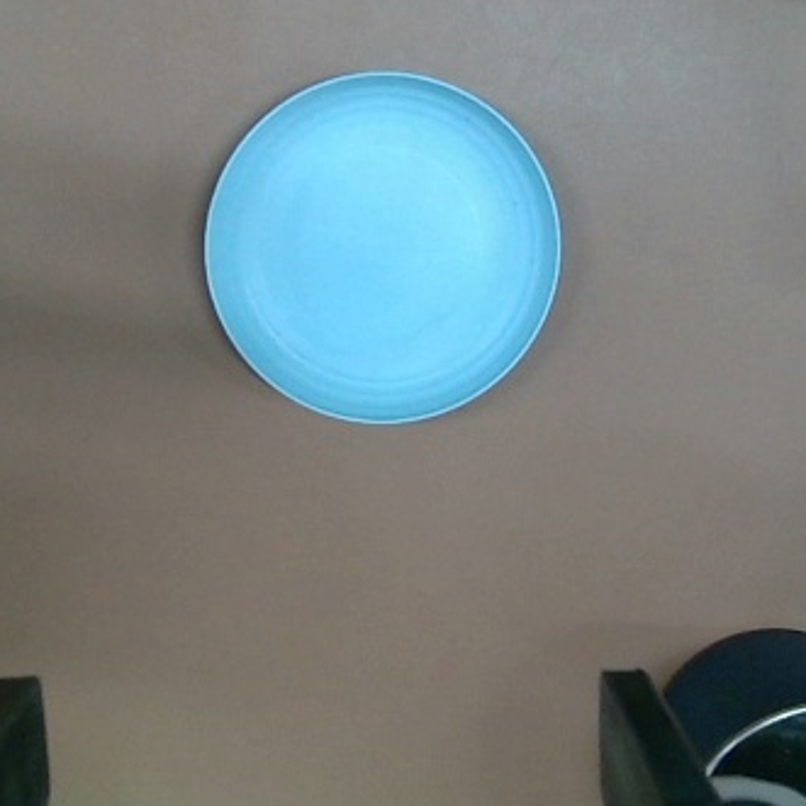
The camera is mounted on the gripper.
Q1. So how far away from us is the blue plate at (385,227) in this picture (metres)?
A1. Approx. 0.547 metres

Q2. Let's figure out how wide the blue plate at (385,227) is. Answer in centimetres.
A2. Approx. 20.1 centimetres

